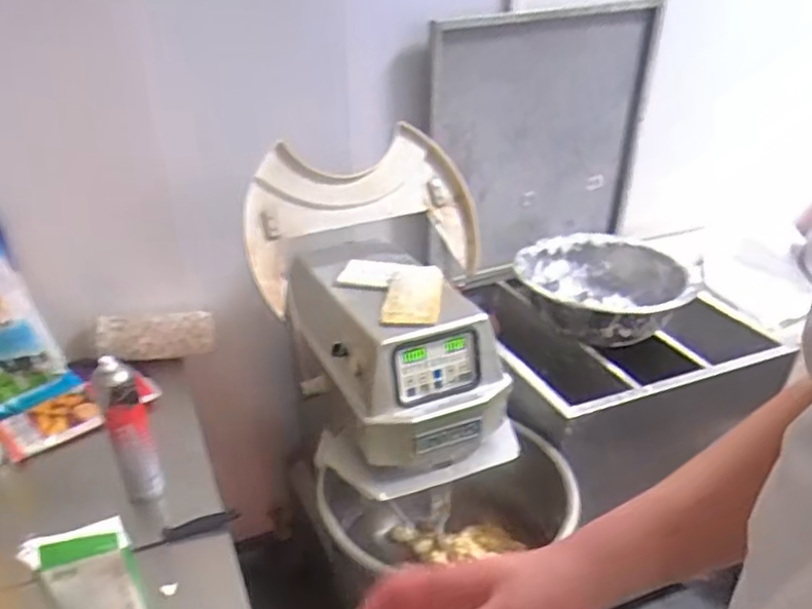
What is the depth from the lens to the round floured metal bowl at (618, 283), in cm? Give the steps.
Opposite edges: (524, 247), (669, 320)
Actual span across the line of sight ≈ 39.9 cm
Span in the image = √((669 - 524)² + (320 - 247)²) = 162 px
Focal length ≈ 670 px
Depth = focal length × actual span / span in the image = 670 × 39.9 / 162 = 165.0 cm
